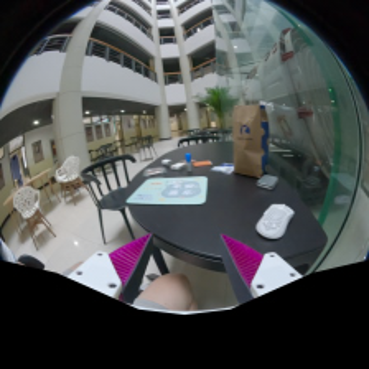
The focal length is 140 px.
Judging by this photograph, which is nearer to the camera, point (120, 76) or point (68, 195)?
point (68, 195)

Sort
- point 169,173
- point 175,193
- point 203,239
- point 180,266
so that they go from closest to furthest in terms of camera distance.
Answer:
1. point 203,239
2. point 175,193
3. point 169,173
4. point 180,266

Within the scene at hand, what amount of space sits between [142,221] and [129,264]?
0.27 metres

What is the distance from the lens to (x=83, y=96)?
257.1 centimetres

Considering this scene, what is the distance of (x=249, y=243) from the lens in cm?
24.1

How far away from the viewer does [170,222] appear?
0.34 metres

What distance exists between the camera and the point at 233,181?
0.51 m

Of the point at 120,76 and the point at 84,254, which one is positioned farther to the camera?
the point at 120,76

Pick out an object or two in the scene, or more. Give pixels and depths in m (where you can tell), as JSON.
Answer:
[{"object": "brown paper bag", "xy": [248, 139], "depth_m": 0.487}, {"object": "white mouse", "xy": [275, 219], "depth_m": 0.246}, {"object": "dark round table", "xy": [222, 231]}, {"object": "pale green mouse mat", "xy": [169, 191], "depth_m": 0.497}]

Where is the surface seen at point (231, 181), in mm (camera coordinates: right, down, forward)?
(172, -7, 515)

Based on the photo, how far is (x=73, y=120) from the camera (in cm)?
244.6

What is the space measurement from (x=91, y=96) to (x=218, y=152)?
4159 mm

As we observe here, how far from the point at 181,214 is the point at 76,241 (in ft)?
5.58

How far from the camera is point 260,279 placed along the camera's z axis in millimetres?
68

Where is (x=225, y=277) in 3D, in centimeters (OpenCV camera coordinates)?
(29.8, 69.4, 87.4)

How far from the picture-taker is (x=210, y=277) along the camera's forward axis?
2.946 feet

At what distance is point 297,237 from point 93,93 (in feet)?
15.76

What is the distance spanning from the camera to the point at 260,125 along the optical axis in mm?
437
